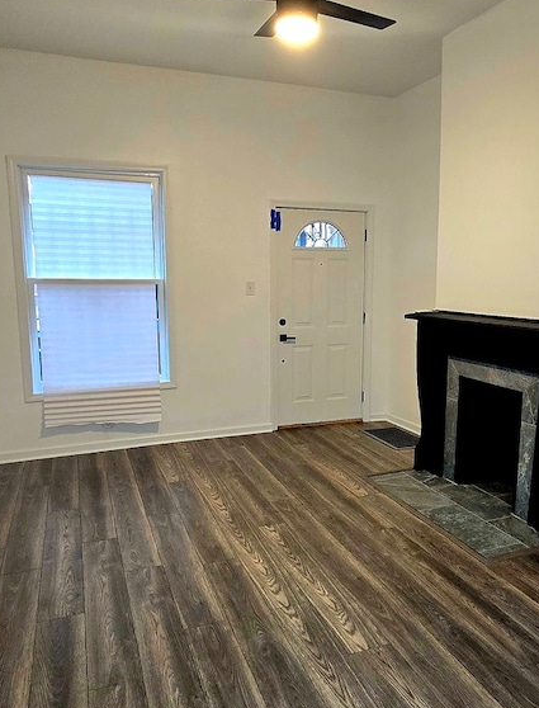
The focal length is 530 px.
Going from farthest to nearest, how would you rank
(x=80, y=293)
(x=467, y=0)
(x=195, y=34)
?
(x=80, y=293) > (x=195, y=34) > (x=467, y=0)

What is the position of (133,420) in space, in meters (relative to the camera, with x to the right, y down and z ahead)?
(-1.11, 0.55, 4.54)

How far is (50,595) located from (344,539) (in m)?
1.47

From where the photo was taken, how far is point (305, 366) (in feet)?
16.6

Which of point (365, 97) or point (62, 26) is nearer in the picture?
point (62, 26)

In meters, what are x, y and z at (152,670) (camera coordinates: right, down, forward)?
(-0.43, 1.17, 2.04)

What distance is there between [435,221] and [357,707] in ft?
12.0

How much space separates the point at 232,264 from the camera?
15.3ft

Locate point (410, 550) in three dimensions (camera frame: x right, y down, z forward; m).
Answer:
(0.76, 1.04, 2.81)

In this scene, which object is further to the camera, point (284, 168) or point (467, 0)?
point (284, 168)

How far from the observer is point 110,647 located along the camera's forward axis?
2.18 meters

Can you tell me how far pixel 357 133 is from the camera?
15.9ft

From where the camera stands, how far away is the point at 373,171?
4936 millimetres

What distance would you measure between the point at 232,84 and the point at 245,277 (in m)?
1.61

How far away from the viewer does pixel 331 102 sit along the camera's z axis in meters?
4.73

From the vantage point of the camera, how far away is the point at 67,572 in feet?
8.95

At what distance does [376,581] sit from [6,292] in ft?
11.1

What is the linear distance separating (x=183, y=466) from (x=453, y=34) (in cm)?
360

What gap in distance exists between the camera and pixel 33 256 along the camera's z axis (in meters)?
4.22

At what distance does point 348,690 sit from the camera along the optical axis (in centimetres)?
189

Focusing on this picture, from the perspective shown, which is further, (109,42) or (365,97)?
(365,97)

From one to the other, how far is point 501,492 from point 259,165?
326 centimetres

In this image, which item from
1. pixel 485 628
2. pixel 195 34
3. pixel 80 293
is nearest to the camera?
pixel 485 628
